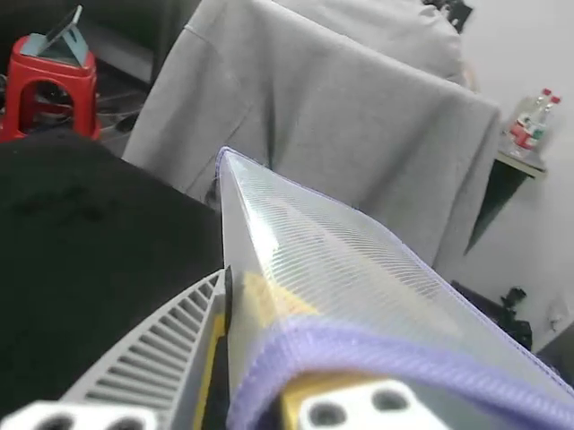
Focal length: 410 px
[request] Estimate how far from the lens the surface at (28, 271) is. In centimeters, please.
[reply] Estimated at 36.0 centimeters.
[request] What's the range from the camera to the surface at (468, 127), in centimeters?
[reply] 61.7 centimeters, roughly.
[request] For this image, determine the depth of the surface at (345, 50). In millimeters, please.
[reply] About 622 millimeters.
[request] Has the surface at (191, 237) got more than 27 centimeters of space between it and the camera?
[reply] Yep
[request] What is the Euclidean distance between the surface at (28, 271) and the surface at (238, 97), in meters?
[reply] About 0.444 meters.
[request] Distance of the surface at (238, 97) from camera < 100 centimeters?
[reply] Yep
